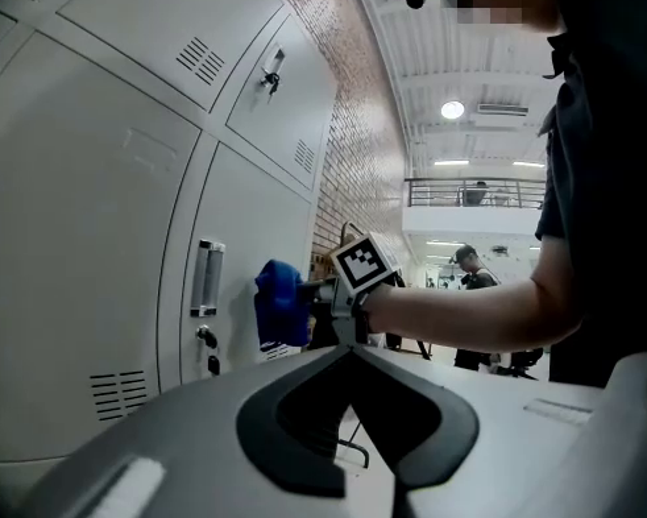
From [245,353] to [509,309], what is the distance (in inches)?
16.69

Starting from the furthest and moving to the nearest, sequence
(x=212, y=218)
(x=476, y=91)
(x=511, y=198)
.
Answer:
(x=511, y=198) → (x=476, y=91) → (x=212, y=218)

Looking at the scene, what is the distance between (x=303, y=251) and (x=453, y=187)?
16.791 ft

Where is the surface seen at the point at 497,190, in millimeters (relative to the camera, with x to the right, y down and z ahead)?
(4129, -1649, 3551)

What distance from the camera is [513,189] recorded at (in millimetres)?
3392

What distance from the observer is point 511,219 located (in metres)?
3.289

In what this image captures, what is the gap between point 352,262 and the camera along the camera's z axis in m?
0.264

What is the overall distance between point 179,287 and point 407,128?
543.1 cm

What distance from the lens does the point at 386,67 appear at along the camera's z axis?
9.235 feet

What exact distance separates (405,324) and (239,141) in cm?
37.9

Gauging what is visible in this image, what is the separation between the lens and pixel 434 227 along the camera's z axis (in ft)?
13.541

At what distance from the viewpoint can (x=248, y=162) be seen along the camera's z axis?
0.309 meters

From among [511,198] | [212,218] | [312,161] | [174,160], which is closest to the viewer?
[174,160]

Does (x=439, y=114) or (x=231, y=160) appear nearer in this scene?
(x=231, y=160)

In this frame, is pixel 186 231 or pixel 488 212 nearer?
pixel 186 231

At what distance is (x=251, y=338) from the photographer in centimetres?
33.8

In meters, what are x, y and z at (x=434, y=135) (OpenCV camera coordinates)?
(2.630, -3.046, 3.884)

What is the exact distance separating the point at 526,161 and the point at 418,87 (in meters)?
3.431

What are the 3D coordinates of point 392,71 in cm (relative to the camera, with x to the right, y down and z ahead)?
(125.1, -374.9, 288.5)

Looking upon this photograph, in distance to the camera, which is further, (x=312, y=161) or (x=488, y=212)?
(x=488, y=212)

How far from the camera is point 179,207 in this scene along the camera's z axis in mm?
223

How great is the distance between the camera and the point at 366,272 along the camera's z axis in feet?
0.846

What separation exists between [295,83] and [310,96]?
2.52 inches
